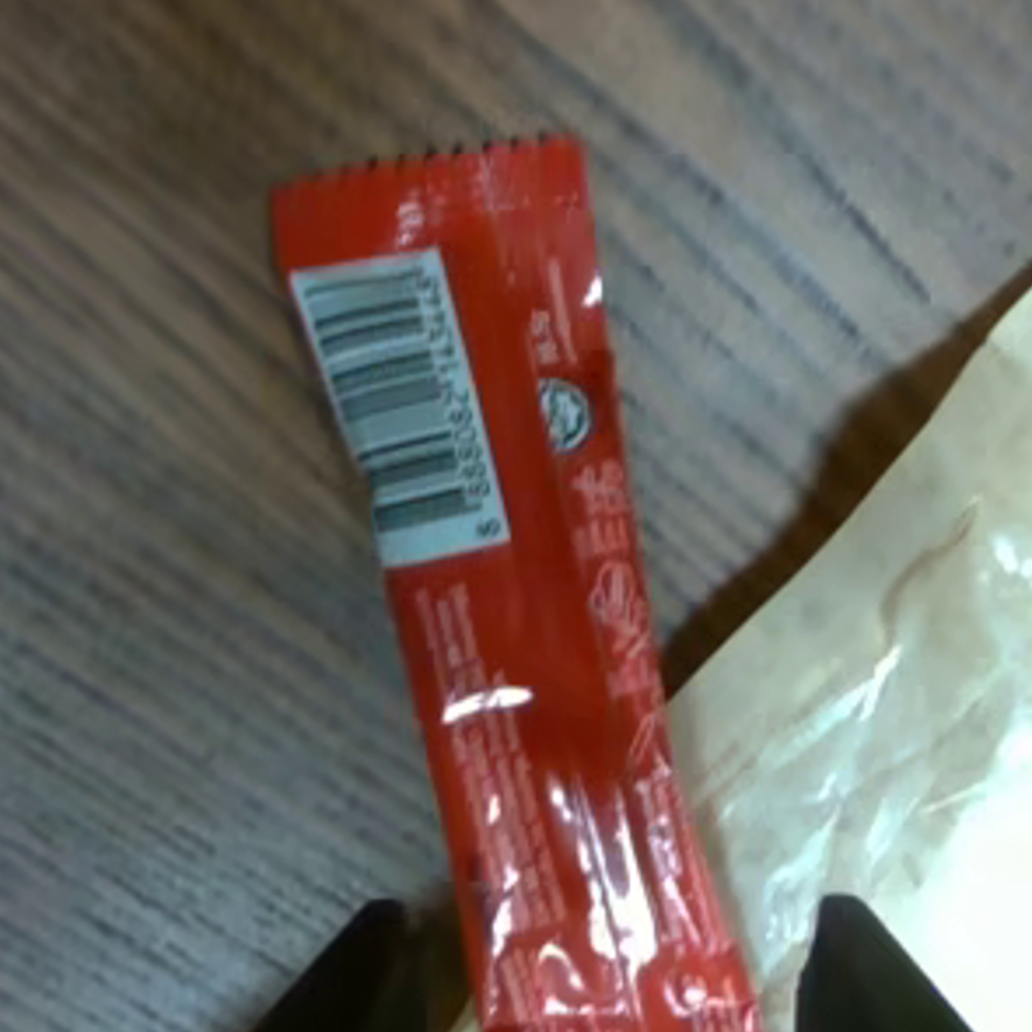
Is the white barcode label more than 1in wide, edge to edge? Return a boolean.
false
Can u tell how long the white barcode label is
1.2in
